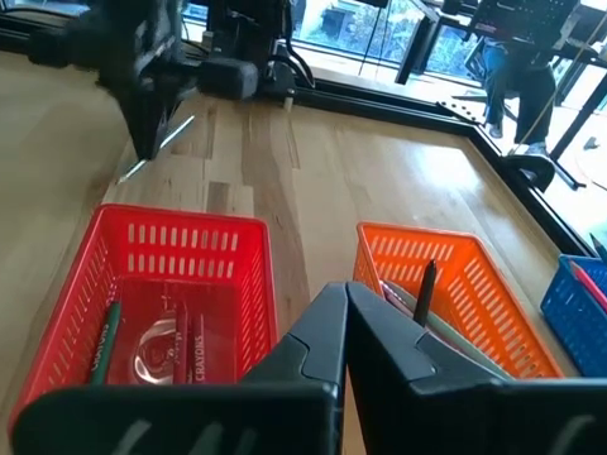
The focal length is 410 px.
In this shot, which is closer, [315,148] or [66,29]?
[66,29]

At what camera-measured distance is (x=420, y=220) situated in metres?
0.452

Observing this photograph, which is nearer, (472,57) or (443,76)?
(472,57)

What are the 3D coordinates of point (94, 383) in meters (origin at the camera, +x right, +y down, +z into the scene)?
(-0.118, 0.088, 0.230)

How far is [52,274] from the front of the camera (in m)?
0.285

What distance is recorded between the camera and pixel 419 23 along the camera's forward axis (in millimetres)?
2455

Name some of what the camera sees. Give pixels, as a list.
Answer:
- pencil [176, 132]

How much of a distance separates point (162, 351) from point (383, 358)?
225 mm

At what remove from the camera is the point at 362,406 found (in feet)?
0.277

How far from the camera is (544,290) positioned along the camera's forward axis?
16.07 inches

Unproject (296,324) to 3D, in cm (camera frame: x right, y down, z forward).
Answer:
(-0.1, 1.8, 7.8)

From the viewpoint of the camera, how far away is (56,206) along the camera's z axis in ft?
1.097

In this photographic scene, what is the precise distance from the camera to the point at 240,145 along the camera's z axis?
478mm

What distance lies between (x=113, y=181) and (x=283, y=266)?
177mm

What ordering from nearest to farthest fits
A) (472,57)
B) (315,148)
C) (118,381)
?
(118,381)
(315,148)
(472,57)

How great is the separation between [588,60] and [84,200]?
2.814 metres

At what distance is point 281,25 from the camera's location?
1.754ft

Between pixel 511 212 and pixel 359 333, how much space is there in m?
0.501
